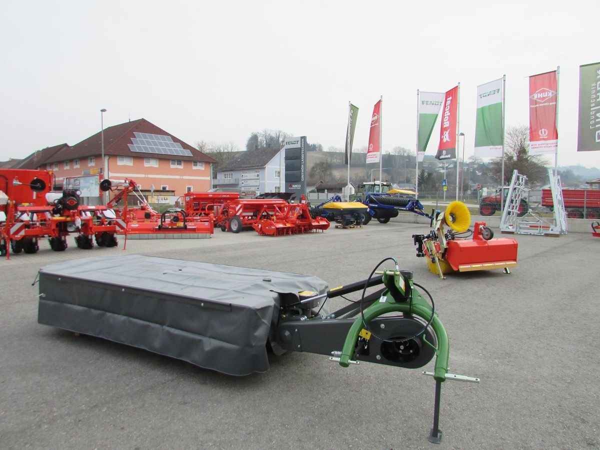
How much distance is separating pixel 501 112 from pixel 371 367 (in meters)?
20.1

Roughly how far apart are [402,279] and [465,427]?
3.64ft

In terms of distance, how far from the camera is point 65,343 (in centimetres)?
462

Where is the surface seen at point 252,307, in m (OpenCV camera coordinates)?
(-0.38, 0.66, 3.42)

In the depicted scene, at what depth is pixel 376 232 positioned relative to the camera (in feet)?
64.2

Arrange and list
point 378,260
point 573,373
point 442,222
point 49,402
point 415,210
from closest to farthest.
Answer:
point 49,402 → point 573,373 → point 442,222 → point 378,260 → point 415,210

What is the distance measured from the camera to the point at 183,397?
11.2 feet

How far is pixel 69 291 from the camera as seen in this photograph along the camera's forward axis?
459 cm

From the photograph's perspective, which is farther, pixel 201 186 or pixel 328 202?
pixel 201 186

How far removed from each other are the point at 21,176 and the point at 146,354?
424 inches

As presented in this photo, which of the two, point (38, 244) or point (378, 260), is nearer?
point (378, 260)

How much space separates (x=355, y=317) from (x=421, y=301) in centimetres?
58

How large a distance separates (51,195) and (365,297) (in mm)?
15560

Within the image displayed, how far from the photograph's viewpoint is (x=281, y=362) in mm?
4129

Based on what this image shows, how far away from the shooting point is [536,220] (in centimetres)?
2128

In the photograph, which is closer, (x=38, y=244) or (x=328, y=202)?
(x=38, y=244)

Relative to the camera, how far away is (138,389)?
356cm

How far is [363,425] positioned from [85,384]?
2.34 m

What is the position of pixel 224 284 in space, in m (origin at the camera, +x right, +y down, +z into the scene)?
(-0.73, 0.58, 4.15)

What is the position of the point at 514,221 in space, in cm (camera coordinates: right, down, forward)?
(952, -14, 1909)

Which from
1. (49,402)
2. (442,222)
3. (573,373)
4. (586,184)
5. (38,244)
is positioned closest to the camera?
(49,402)

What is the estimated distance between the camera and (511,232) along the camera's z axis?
61.6ft

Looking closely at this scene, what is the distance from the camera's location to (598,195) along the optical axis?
21.8 meters
